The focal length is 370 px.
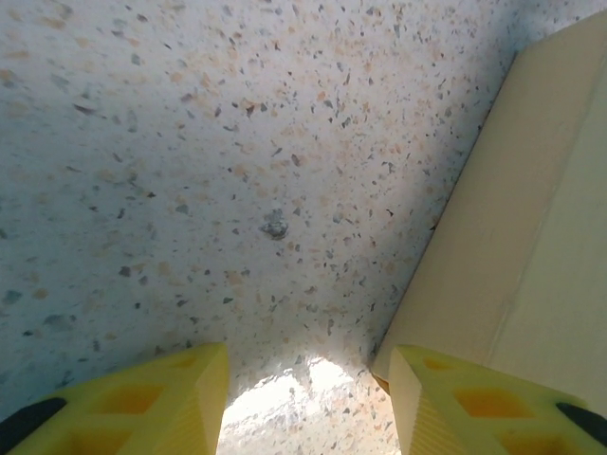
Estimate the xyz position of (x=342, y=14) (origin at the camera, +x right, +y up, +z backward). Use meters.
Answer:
(0.012, 0.066, -0.114)

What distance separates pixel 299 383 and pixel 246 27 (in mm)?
102

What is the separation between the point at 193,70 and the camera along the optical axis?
93 millimetres

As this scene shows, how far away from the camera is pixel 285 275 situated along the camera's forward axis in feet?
0.35

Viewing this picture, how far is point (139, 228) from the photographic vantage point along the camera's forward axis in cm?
8.8

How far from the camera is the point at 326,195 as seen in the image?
113mm

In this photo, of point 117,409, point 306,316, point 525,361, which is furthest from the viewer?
point 306,316

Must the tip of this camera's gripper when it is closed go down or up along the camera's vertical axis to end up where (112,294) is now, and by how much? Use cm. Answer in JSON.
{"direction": "up", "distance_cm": 1.9}

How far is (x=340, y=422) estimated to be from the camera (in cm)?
11.8

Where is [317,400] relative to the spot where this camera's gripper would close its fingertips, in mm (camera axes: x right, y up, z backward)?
(3, -19, -20)

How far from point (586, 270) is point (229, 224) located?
0.307 ft

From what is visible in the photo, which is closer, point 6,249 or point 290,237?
point 6,249

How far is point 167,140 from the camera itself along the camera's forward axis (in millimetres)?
90

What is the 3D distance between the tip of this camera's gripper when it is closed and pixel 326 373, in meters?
0.03

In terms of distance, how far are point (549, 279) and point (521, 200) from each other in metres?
0.03

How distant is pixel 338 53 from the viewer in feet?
0.37

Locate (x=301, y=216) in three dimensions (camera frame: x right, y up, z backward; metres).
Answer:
(-0.001, 0.003, -0.109)

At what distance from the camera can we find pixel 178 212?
0.09 meters

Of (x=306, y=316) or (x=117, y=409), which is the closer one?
(x=117, y=409)

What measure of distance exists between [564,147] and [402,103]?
5.1cm

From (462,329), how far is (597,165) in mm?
62

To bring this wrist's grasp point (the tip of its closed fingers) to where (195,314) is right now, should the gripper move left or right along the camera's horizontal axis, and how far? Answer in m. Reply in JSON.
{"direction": "left", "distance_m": 0.029}

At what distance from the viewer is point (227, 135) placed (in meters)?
0.10

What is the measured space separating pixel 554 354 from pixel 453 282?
0.03 meters

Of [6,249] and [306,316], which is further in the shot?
[306,316]

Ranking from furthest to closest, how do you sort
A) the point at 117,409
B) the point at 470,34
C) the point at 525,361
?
the point at 470,34 → the point at 525,361 → the point at 117,409

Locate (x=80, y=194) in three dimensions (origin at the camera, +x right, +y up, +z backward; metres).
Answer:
(-0.050, 0.007, -0.081)
